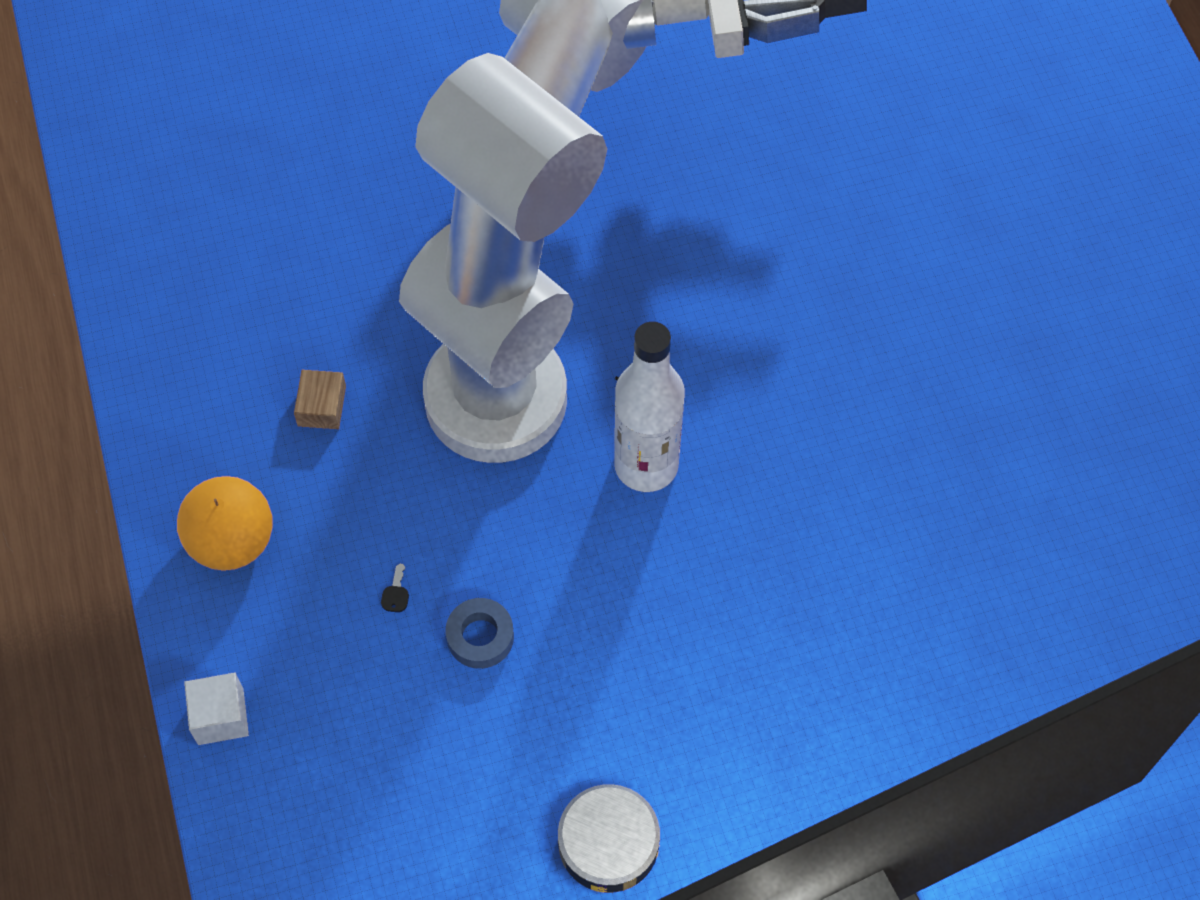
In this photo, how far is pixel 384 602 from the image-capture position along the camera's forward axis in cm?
170.7

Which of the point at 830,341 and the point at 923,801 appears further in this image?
the point at 830,341

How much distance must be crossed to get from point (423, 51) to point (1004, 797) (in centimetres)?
105.5

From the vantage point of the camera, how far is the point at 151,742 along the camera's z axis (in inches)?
93.11

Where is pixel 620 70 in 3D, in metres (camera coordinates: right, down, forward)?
(0.020, -0.364, 1.829)

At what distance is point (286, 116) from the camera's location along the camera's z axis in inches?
76.93

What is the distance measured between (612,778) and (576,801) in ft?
0.182

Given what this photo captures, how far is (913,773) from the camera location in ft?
5.376

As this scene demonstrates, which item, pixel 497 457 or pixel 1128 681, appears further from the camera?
pixel 497 457

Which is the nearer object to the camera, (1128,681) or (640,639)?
(1128,681)

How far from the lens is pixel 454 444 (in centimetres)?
176.0

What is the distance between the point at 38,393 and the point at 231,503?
1025 mm

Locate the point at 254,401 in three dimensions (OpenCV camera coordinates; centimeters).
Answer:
(-32.7, -4.6, 180.3)

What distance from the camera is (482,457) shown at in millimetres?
1762

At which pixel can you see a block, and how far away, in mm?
[320,399], 1772 mm

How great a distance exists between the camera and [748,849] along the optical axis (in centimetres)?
160.9

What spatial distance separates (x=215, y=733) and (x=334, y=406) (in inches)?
12.80

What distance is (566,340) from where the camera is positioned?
183.4 cm

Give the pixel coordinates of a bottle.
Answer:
[648,413]
